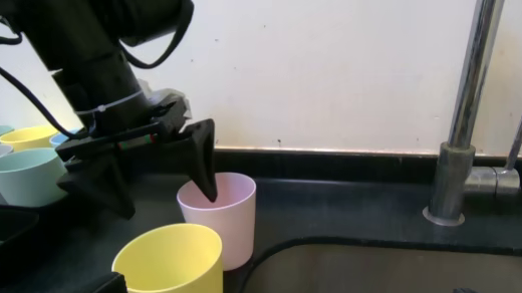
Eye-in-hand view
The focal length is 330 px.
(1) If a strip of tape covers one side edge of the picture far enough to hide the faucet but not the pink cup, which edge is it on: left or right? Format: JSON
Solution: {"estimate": "right"}
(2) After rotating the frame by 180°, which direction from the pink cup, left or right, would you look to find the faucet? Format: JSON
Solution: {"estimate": "left"}
